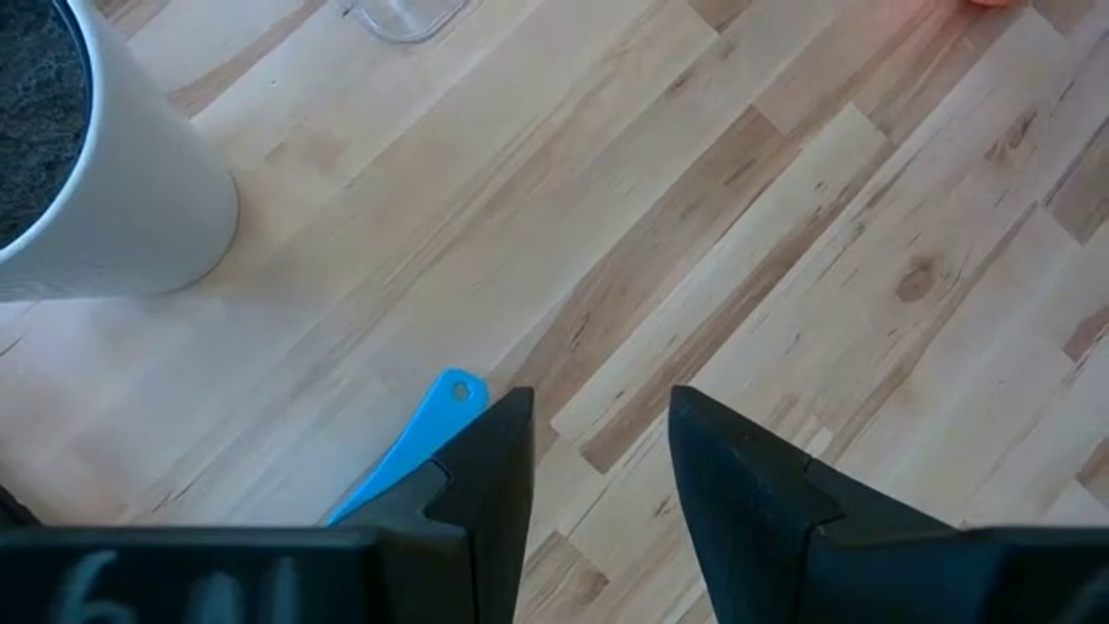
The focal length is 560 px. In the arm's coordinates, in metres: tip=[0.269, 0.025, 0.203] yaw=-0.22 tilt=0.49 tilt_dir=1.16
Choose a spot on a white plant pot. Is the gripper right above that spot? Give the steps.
White plant pot: at (132, 233)
Where the gripper would land: (539, 398)
Gap right in the picture ≈ -0.169 m
Gap up in the picture ≈ 0.067 m
Picture right, in the arm's axes = (cos(yaw), sin(yaw)) = (cos(-0.22), sin(-0.22)) = (0.976, -0.218)
Picture up, in the arm's axes = (-sin(yaw), cos(yaw)) = (0.218, 0.976)
Move = gap right × picture right + gap up × picture up = -0.169 × (0.976, -0.218) + 0.067 × (0.218, 0.976) = (-0.150, 0.102) m
Goal = tip + move = (0.269, 0.025) + (-0.150, 0.102) = (0.119, 0.127) m
Distance to move = √((-0.150)² + 0.102²) = 0.181 m
Lined up (within 0.02 m)? 0.181 ≥ 0.02, so no
